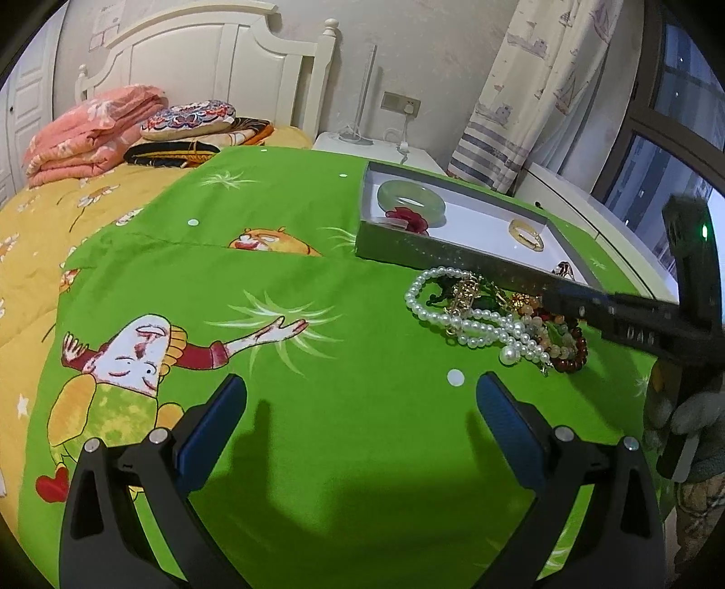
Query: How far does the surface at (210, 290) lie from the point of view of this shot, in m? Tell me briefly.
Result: Estimated at 0.170 m.
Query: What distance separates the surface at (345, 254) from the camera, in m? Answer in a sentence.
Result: That's 0.223 m.
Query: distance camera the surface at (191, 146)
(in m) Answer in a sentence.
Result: The camera is 0.661 m from the surface at (191, 146).
